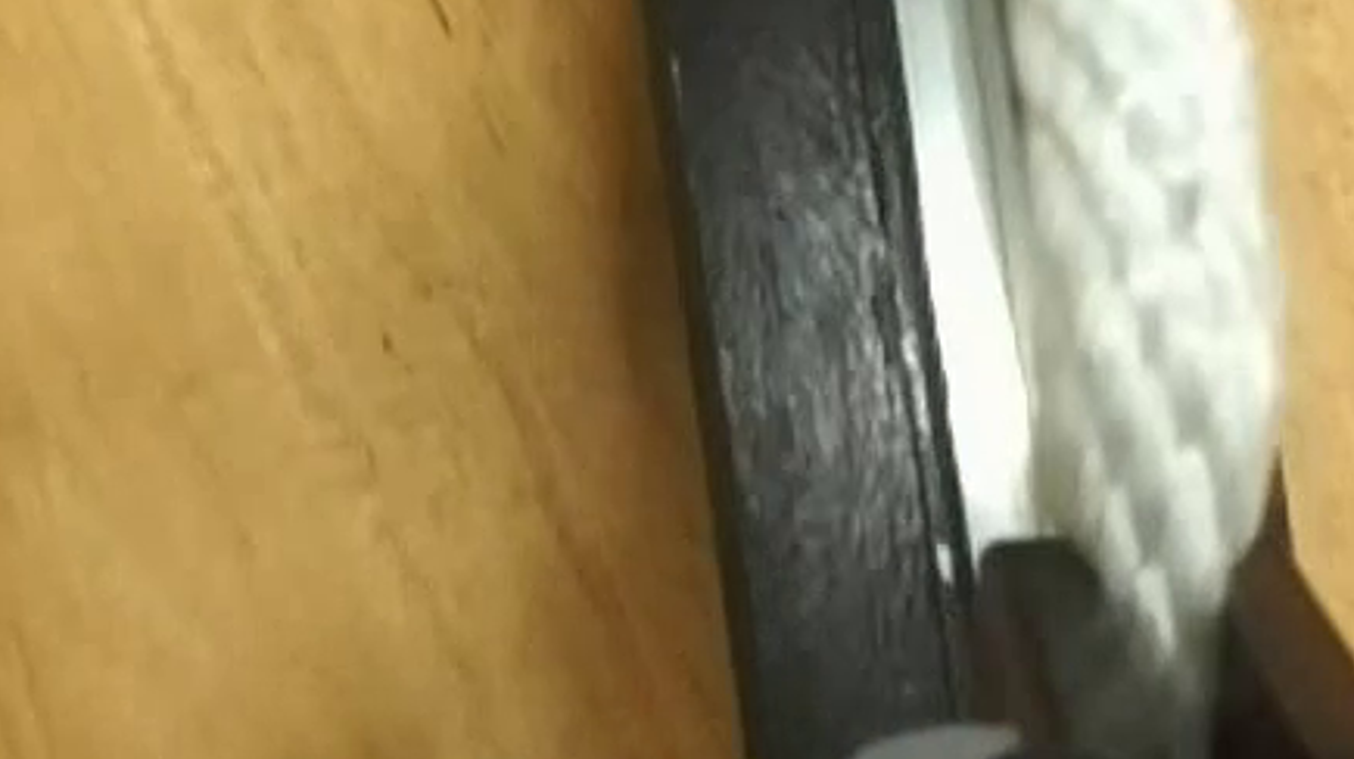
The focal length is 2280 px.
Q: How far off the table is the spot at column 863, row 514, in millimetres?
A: 58
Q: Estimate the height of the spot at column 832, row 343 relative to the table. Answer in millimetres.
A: 60
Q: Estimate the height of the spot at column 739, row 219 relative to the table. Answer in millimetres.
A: 59
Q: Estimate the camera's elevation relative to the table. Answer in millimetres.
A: 306
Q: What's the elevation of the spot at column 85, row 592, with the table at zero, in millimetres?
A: 0
